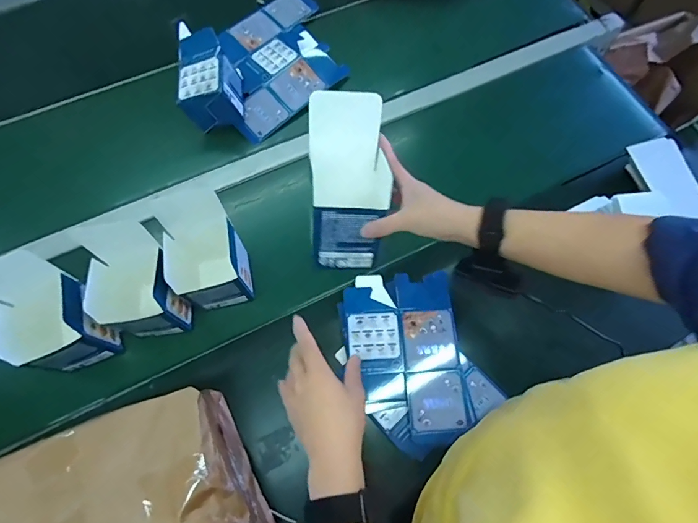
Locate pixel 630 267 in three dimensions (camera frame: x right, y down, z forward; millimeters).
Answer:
(257, 6, 363)

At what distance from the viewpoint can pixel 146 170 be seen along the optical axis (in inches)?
39.34

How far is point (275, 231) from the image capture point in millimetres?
703

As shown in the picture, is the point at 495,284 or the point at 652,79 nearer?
the point at 495,284

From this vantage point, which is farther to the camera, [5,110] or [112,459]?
[5,110]

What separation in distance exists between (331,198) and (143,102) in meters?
0.74

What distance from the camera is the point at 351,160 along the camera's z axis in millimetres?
451

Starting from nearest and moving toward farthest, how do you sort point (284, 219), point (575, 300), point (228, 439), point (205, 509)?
1. point (205, 509)
2. point (228, 439)
3. point (575, 300)
4. point (284, 219)

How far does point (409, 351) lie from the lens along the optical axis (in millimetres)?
568

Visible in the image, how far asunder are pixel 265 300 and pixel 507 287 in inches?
16.57

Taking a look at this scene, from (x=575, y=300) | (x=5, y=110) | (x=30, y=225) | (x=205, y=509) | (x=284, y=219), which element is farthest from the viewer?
(x=30, y=225)

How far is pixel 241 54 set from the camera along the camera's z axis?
0.74 meters

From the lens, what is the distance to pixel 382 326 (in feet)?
1.89

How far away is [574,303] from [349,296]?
31.9 cm

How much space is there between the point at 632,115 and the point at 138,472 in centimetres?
94.8

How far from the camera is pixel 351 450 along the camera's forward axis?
0.34 metres

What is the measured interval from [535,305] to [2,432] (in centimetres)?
85.0

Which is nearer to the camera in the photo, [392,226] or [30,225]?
[392,226]

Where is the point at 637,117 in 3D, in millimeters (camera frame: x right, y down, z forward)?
(526, -263, 722)

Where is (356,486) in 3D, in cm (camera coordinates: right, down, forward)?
(0.6, 18.8, 33.1)

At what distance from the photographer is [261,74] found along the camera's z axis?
71.9 cm

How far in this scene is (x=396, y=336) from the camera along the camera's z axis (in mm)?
572

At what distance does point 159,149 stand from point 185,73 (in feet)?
1.37
